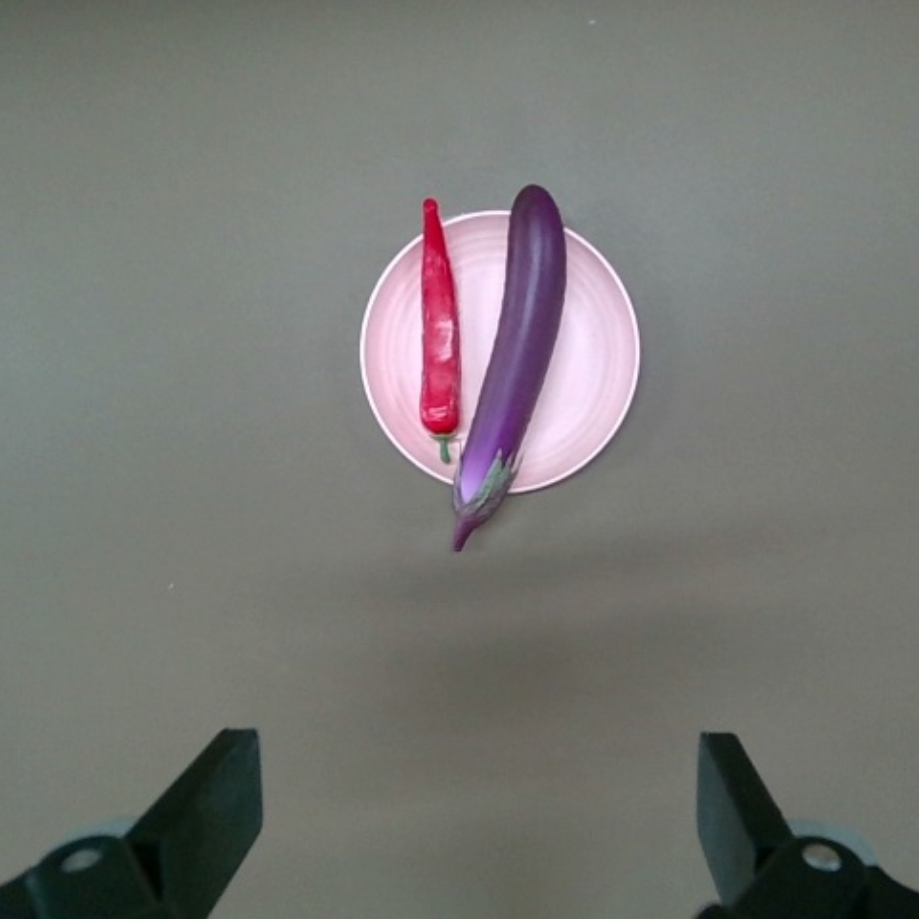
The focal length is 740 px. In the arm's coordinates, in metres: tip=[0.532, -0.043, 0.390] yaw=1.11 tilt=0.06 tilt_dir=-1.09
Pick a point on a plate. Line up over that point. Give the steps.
Plate: pixel (596, 355)
Spot straight below the gripper: (533, 481)
Error right in the picture ≈ 0.046 m
Error up in the picture ≈ 0.089 m
Picture right, in the arm's axes = (cos(yaw), sin(yaw)) = (cos(1.11), sin(1.11)) = (0.445, 0.896)
Picture up, in the arm's axes = (-sin(yaw), cos(yaw)) = (-0.896, 0.445)
Move = error right * picture right + error up * picture up = 0.046 * (0.445, 0.896) + 0.089 * (-0.896, 0.445) = (-0.059, 0.081) m
Goal = tip + move = (0.532, -0.043) + (-0.059, 0.081) = (0.473, 0.038) m
Length of the move = sqrt((-0.059)^2 + 0.081^2) = 0.100 m
Lined up already (within 0.02 m)? 0.100 >= 0.02, so no
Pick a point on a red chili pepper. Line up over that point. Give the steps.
Red chili pepper: pixel (439, 334)
Spot straight below the gripper: (533, 481)
Error right in the picture ≈ -0.063 m
Error up in the picture ≈ 0.107 m
Picture right, in the arm's axes = (cos(yaw), sin(yaw)) = (cos(1.11), sin(1.11)) = (0.445, 0.896)
Picture up, in the arm's axes = (-sin(yaw), cos(yaw)) = (-0.896, 0.445)
Move = error right * picture right + error up * picture up = -0.063 * (0.445, 0.896) + 0.107 * (-0.896, 0.445) = (-0.124, -0.009) m
Goal = tip + move = (0.532, -0.043) + (-0.124, -0.009) = (0.408, -0.052) m
Length of the move = sqrt((-0.124)^2 + (-0.009)^2) = 0.124 m
Lined up already (within 0.02 m)? 0.124 >= 0.02, so no
